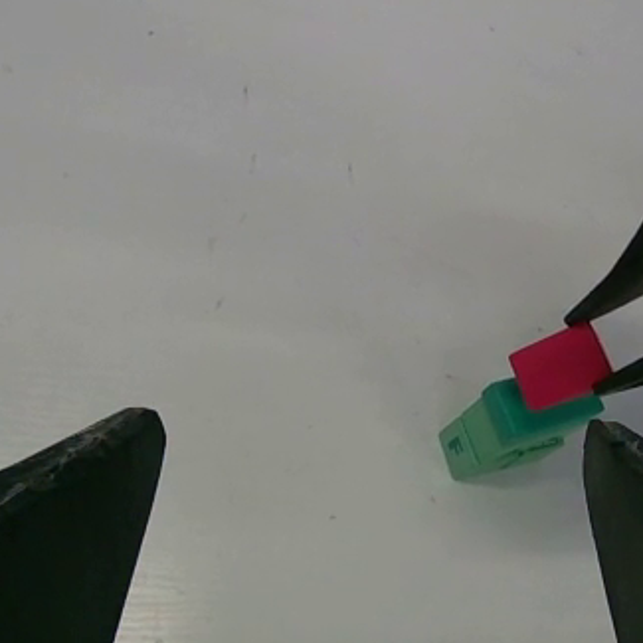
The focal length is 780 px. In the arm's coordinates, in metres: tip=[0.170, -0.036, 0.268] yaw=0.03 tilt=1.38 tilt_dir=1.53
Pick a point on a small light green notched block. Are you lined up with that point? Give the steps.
Small light green notched block: at (499, 436)
Going straight down, the gripper lands at: (194, 621)
Gap right in the image ≈ 0.132 m
Gap up in the image ≈ 0.088 m
Image right, in the arm's axes = (cos(yaw), sin(yaw)) = (cos(0.03), sin(0.03)) = (1.000, 0.030)
Image up, in the arm's axes = (-sin(yaw), cos(yaw)) = (-0.030, 1.000)
Move = gap right × image right + gap up × image up = 0.132 × (1.000, 0.030) + 0.088 × (-0.030, 1.000) = (0.129, 0.092) m
New position = tip + move = (0.170, -0.036) + (0.129, 0.092) = (0.299, 0.056) m
Length of the move = √(0.129² + 0.092²) = 0.158 m
Lined up (within 0.02 m)? 0.158 ≥ 0.02, so no
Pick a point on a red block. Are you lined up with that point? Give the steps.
Red block: at (560, 368)
Going straight down, the gripper lands at: (194, 621)
Gap right in the image ≈ 0.138 m
Gap up in the image ≈ 0.104 m
Image right, in the arm's axes = (cos(yaw), sin(yaw)) = (cos(0.03), sin(0.03)) = (1.000, 0.030)
Image up, in the arm's axes = (-sin(yaw), cos(yaw)) = (-0.030, 1.000)
Move = gap right × image right + gap up × image up = 0.138 × (1.000, 0.030) + 0.104 × (-0.030, 1.000) = (0.135, 0.108) m
New position = tip + move = (0.170, -0.036) + (0.135, 0.108) = (0.305, 0.072) m
Length of the move = √(0.135² + 0.108²) = 0.173 m
Lined up (within 0.02 m)? 0.173 ≥ 0.02, so no
